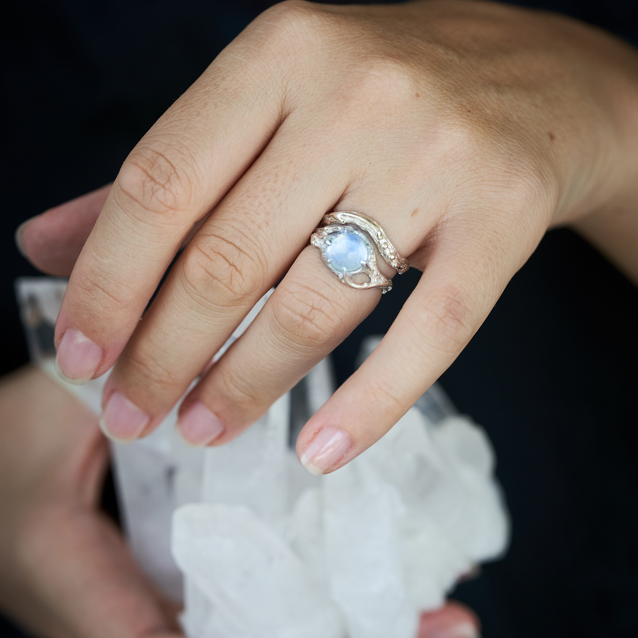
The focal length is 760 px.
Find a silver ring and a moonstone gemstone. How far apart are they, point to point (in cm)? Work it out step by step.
Silver ring: pixel (356, 249), depth ≈ 15.5 cm
Moonstone gemstone: pixel (346, 251), depth ≈ 15.5 cm
Gap in the image plane ≈ 0.2 cm
Depth gap = 15.5 - 15.5 = 0.0 cm
Straight-line distance = √(gap in the image plane² + depth gap²) = √(0.2² + 0.0²) = 0.2 cm
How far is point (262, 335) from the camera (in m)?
0.161
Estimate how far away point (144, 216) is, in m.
0.154
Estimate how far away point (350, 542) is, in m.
0.192
